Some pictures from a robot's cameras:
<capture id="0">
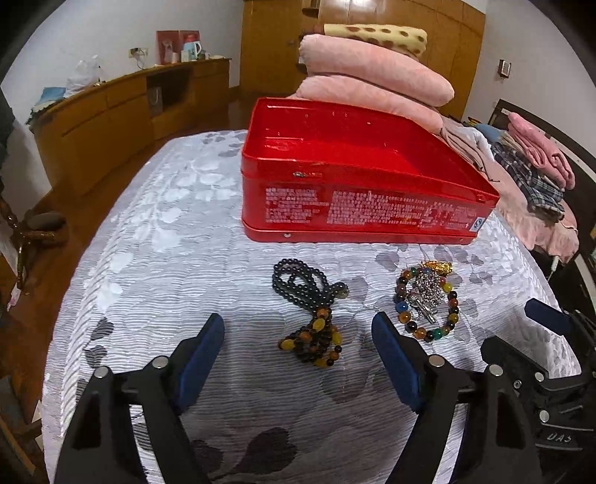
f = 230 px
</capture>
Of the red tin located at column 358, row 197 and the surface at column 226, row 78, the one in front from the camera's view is the red tin located at column 358, row 197.
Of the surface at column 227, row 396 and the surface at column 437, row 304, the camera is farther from the surface at column 437, row 304.
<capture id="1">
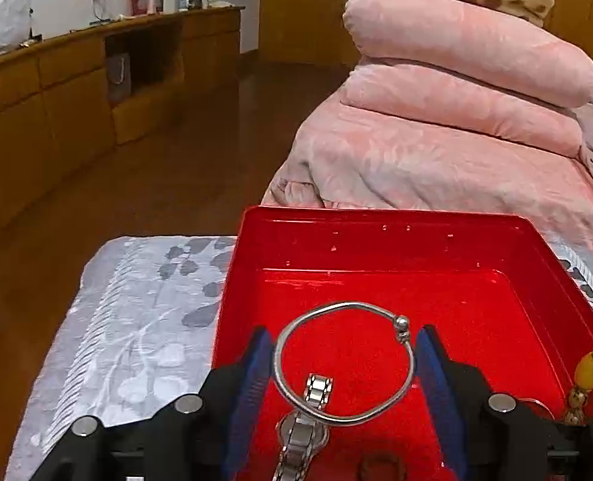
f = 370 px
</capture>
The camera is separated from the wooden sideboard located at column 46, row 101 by 112.7 cm.
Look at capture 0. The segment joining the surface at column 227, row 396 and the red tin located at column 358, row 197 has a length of 14.5 cm.
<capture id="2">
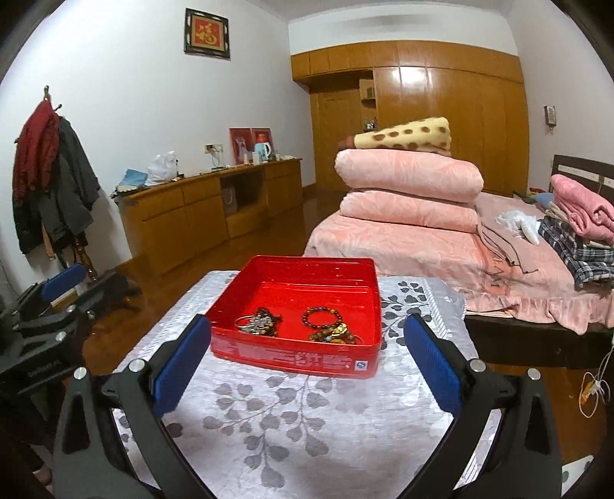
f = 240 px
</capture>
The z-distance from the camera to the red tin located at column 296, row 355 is 27.4 cm.
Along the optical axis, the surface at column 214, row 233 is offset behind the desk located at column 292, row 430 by 165.2 cm.
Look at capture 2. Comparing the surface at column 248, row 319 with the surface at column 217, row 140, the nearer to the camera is the surface at column 248, row 319.
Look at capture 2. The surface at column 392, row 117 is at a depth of 273.1 cm.
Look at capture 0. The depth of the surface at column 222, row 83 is 193.1 cm.
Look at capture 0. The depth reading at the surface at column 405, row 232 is 17.7 cm.
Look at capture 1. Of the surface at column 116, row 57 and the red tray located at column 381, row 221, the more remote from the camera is the surface at column 116, row 57.
